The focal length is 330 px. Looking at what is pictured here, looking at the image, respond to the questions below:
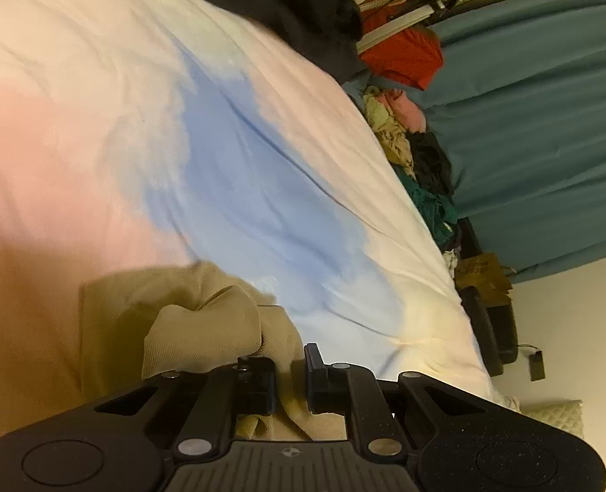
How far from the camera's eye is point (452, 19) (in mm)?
1038

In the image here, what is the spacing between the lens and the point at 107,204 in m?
0.161

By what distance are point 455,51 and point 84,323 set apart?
156.0cm

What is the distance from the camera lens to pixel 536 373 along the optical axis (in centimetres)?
131.9

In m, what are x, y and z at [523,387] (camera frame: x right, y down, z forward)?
(1.198, 0.719, 1.316)

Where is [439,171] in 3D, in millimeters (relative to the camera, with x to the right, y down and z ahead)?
(597, -336, 1307)

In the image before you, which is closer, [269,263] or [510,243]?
[269,263]

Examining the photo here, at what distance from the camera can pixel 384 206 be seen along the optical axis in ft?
1.593

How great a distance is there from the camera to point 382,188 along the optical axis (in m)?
0.503

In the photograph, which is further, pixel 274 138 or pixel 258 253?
pixel 274 138

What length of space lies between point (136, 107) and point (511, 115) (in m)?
1.640

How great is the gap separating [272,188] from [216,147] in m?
0.063

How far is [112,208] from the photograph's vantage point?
16.3 cm

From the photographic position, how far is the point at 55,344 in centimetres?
11.7

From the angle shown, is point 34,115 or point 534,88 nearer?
point 34,115

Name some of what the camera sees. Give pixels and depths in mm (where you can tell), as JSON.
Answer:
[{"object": "bed cover", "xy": [223, 168], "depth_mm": 244}, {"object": "red garment", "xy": [406, 54], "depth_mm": 994}, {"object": "tan ribbed garment", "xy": [201, 320]}]

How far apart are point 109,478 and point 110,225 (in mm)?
150

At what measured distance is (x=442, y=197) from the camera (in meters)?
1.297
